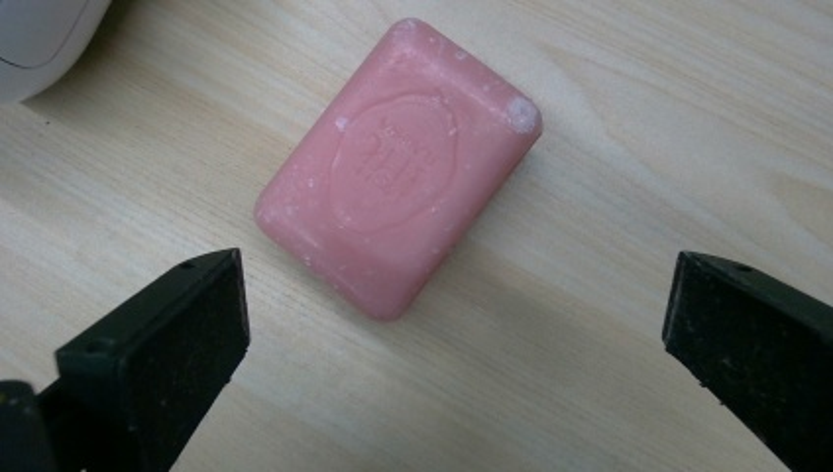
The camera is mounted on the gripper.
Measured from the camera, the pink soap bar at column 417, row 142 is 11.6 cm away.
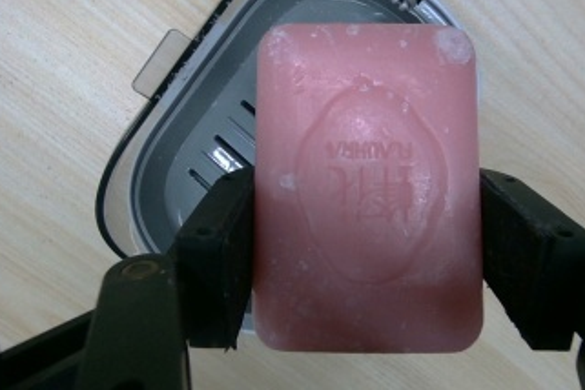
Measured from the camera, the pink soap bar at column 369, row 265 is 8.6 cm away.
